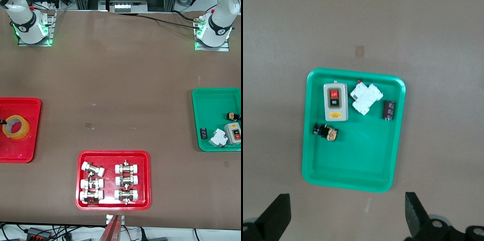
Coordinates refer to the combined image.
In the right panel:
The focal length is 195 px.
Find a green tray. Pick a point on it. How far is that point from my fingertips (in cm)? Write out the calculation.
Where the fingertips would meet: pixel (348, 196), depth ~ 16.4 cm
Green tray: pixel (349, 165), depth ~ 58.0 cm
Forward = object depth - fingertip depth = 58.0 - 16.4 = 41.6 cm
Right of the fingertips ~ -2.4 cm
Down from the fingertips ~ 6.7 cm
Distance = sqrt(forward**2 + right**2 + down**2) = sqrt(41.6**2 + (-2.4)**2 + 6.7**2) = 42.2 cm
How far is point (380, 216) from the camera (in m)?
0.606
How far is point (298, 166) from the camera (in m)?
0.592
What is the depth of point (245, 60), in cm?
53.9
